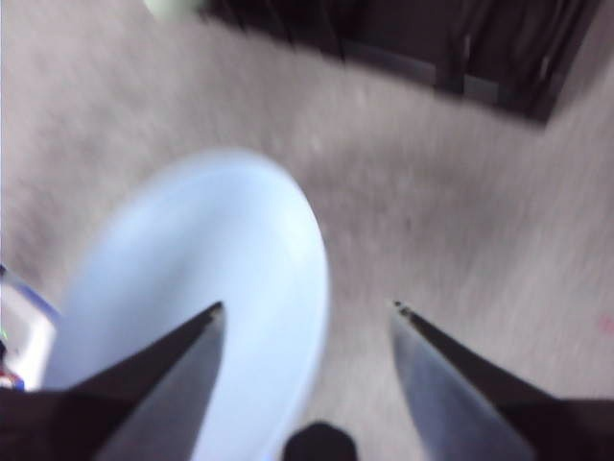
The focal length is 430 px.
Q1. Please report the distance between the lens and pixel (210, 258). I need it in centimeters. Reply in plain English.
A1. The range from the camera to pixel (210, 258) is 33.1 centimeters.

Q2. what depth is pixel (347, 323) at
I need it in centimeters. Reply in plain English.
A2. In this image, the depth of pixel (347, 323) is roughly 38.3 centimeters.

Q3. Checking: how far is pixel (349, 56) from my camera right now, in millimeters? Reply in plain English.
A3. The z-distance from the camera to pixel (349, 56) is 394 millimeters.

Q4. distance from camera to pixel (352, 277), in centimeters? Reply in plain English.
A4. From the lens, pixel (352, 277) is about 38.5 centimeters away.

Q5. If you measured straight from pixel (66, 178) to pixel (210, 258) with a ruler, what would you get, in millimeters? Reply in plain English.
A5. The estimated distance from pixel (210, 258) to pixel (66, 178) is 292 millimeters.

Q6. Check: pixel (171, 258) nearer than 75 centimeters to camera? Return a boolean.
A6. True

